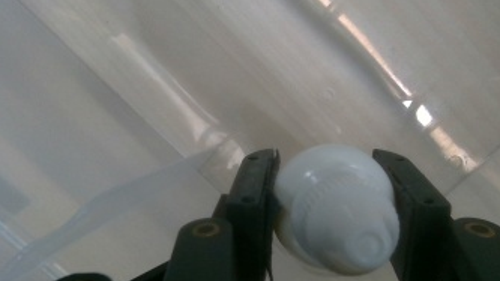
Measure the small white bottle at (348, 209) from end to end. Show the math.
Actual size ≈ 2.8 cm
Edge pixels: (283, 209), (394, 209)
Apparent size = 394 - 283 = 111 px
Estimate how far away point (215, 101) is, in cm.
15.2
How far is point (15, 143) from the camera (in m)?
0.16
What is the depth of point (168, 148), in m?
0.16
